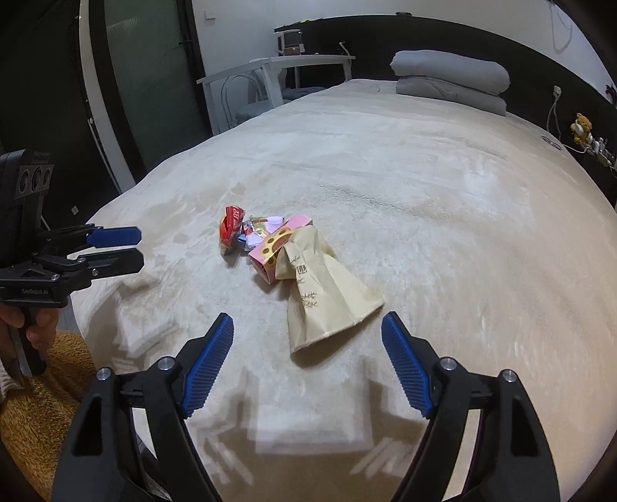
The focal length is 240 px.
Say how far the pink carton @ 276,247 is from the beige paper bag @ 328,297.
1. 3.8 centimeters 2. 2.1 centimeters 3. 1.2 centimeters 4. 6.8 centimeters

4.

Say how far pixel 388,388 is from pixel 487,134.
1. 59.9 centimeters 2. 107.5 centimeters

1.

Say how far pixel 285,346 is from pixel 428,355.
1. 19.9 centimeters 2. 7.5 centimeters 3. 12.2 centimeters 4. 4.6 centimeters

3.

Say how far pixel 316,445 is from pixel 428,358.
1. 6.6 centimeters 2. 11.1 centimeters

2.

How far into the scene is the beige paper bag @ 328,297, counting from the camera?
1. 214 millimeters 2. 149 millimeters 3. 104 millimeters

2.

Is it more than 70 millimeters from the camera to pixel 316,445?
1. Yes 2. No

1.

